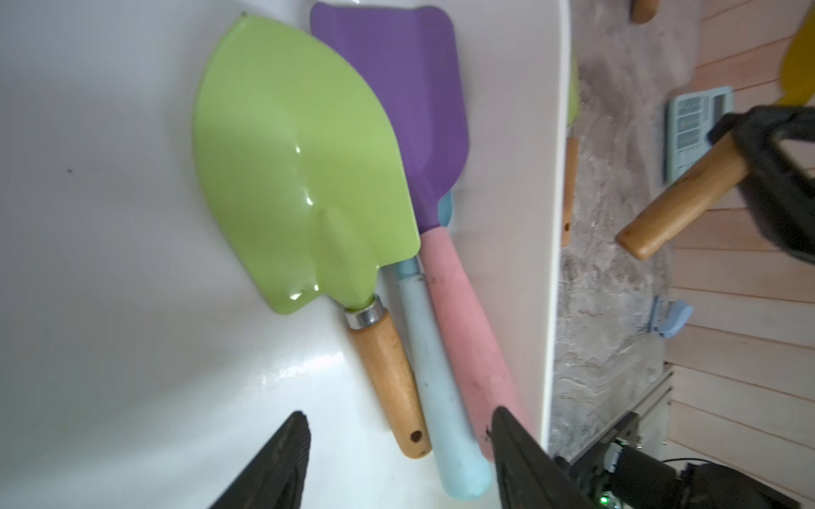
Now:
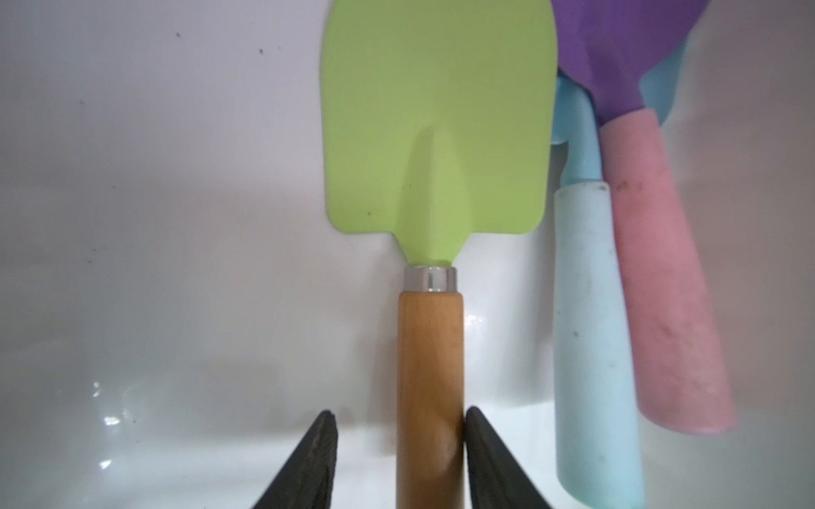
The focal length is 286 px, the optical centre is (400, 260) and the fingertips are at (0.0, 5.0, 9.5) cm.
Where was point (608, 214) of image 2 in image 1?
[428, 300]
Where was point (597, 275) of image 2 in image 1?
[429, 343]
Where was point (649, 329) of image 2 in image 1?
[467, 384]
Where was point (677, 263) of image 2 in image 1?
[472, 334]
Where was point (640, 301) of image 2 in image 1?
[458, 364]
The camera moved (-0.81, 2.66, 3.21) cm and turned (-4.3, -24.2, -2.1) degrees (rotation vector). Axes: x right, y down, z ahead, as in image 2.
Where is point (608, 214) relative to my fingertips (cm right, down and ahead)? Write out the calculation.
Same point in image 1: (428, 300)
Lens distortion: small
With the camera's turn undone = (428, 300) rotated by (4.3, 24.2, 2.1) degrees = (561, 286)
Parallax in y = 286 - 214 = 72 px
Pixels from centre = 286 - 260 = 26 px
Depth = (focal length * move down - pixels from centre * move ahead) / parallax = (286 * 2.66 - 26 * 3.21) / 72 = (760.76 - 83.46) / 72 = 677.3 / 72 = 9.4 cm
Right of the camera = (x - centre x) * depth / focal length = (608 - 400) * 9.4 / 286 = 6.8 cm
Down from the camera = (y - centre y) * depth / focal length = (214 - 260) * 9.4 / 286 = -1.5 cm
Offset = (right, down, depth) - fingertips = (6.8, -1.5, 9.4) - (0.0, 5.0, 9.5) = (6.8, -6.5, -0.1) cm
Would the fingertips close on that exact spot? no
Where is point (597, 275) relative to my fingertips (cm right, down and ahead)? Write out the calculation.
Same point in image 1: (429, 343)
Lens distortion: small
With the camera's turn undone = (429, 343) rotated by (4.3, 24.2, 2.1) degrees = (560, 334)
Parallax in y = 334 - 275 = 59 px
Pixels from centre = 334 - 260 = 74 px
Depth = (focal length * move down - pixels from centre * move ahead) / parallax = (286 * 2.66 - 74 * 3.21) / 59 = (760.76 - 237.54) / 59 = 523.22 / 59 = 8.9 cm
Right of the camera = (x - centre x) * depth / focal length = (597 - 400) * 8.9 / 286 = 6.1 cm
Down from the camera = (y - centre y) * depth / focal length = (275 - 260) * 8.9 / 286 = 0.5 cm
Offset = (right, down, depth) - fingertips = (6.1, 0.5, 8.9) - (0.0, 5.0, 9.5) = (6.1, -4.5, -0.6) cm
Would the fingertips close on that exact spot? no
